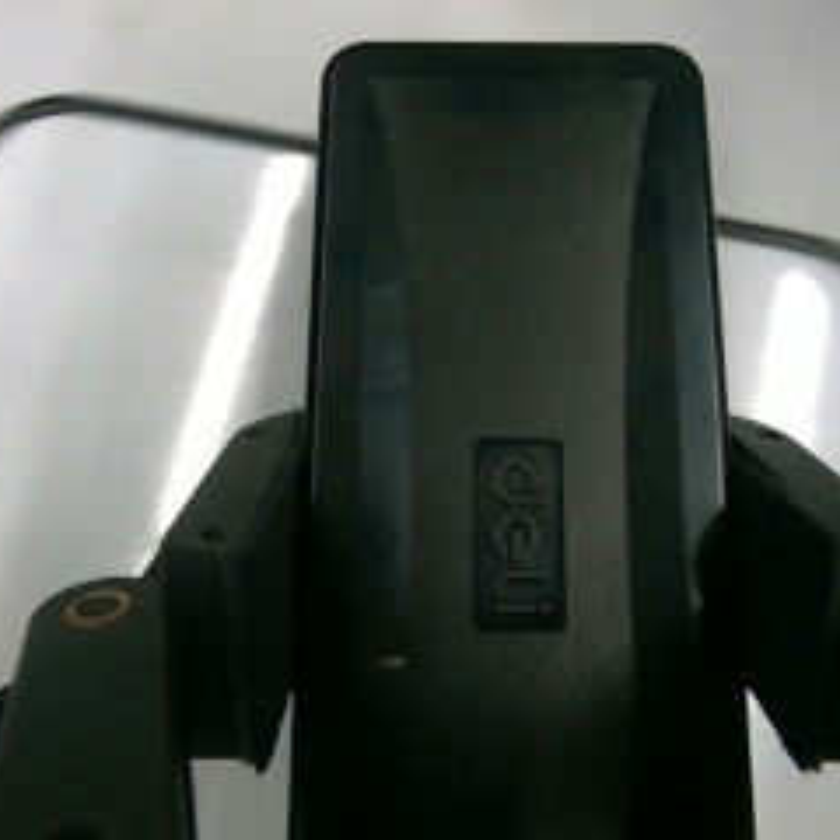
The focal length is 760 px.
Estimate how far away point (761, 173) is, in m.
0.127
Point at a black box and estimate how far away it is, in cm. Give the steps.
Position in the image: (509, 439)
Opposite edges: (313, 442), (722, 442)
Apparent size = 722 - 313 = 409 px
Real size ~ 4.2 cm
Depth = focal length * real size / apparent size = 760 * 4.2 / 409 = 7.8 cm
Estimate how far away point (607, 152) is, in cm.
8.4
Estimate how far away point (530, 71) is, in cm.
8.6
